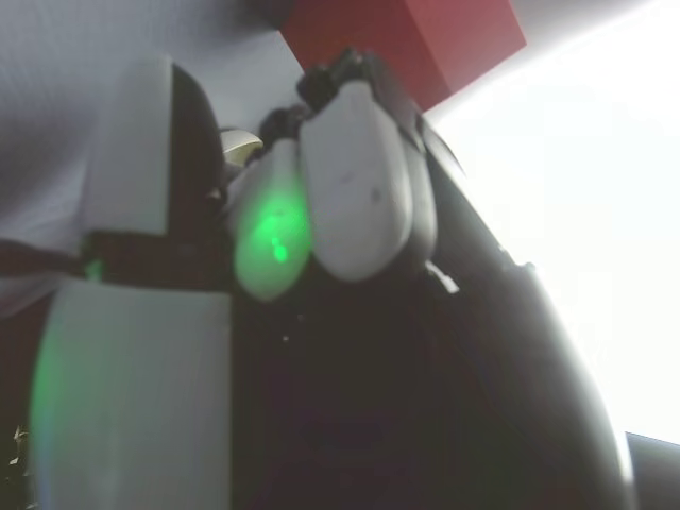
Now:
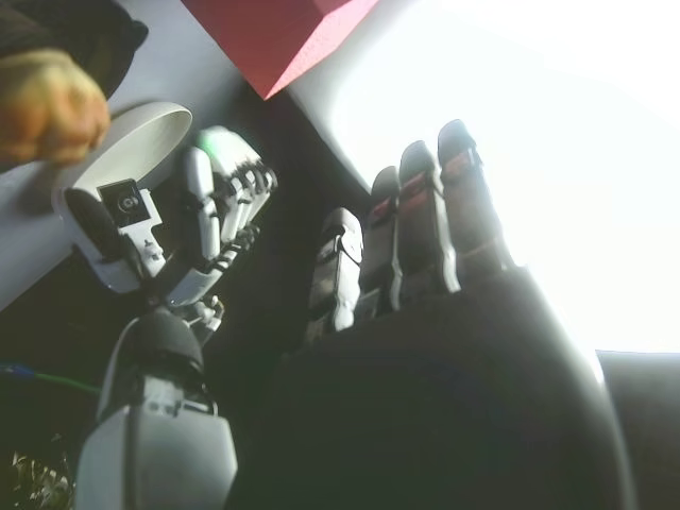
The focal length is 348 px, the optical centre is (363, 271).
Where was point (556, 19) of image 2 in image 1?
[651, 94]
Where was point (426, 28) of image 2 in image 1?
[508, 84]
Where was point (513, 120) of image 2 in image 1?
[587, 187]
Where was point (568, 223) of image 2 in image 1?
[630, 300]
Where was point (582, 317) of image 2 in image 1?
[629, 397]
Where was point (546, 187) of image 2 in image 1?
[612, 259]
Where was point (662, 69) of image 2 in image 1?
out of view
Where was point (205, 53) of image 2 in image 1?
[290, 88]
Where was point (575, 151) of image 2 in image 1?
[650, 228]
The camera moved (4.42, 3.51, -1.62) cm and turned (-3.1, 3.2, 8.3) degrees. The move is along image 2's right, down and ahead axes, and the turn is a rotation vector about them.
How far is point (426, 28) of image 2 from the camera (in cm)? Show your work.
In image 1: (508, 84)
Lens distortion: small
With the camera's turn undone = (508, 84) rotated by (3.1, -3.2, -8.3) degrees = (460, 45)
Disparity in x = 460 - 426 = 34 px
Pixels from centre = 460 - 363 = 97 px
Depth = (focal length * move right - pixels from centre * move ahead) / disparity = (348 * 4.42 - 97 * (-1.62)) / 34 = (1538.16 - (-157.14)) / 34 = 1695.3 / 34 = 49.9 cm
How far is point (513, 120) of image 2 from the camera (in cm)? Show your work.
In image 1: (587, 187)
Lens distortion: small
With the camera's turn undone = (587, 187) rotated by (3.1, -3.2, -8.3) degrees = (549, 140)
Disparity in x = 549 - 513 = 36 px
Pixels from centre = 549 - 363 = 186 px
Depth = (focal length * move right - pixels from centre * move ahead) / disparity = (348 * 4.42 - 186 * (-1.62)) / 36 = (1538.16 - (-301.32)) / 36 = 1839.48 / 36 = 51.1 cm
